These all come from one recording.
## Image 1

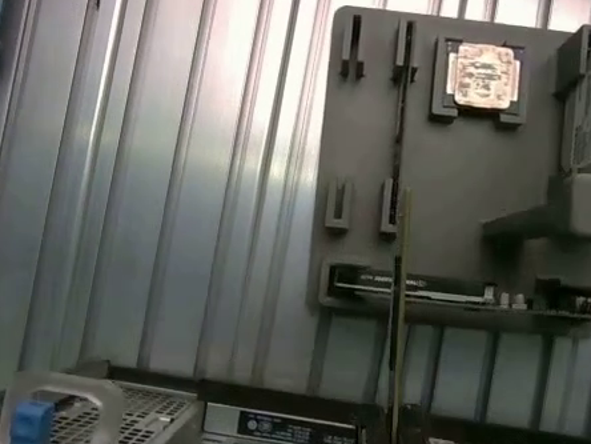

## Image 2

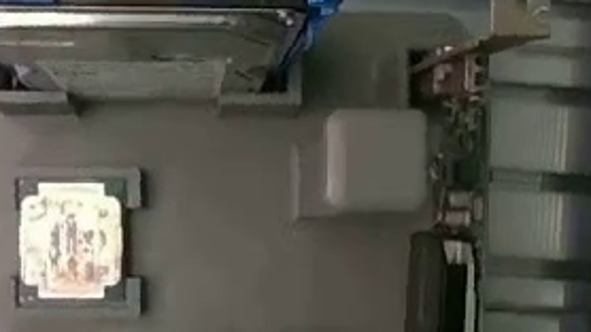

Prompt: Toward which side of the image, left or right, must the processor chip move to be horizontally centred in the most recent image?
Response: right

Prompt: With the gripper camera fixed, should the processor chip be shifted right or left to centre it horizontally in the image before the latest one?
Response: left

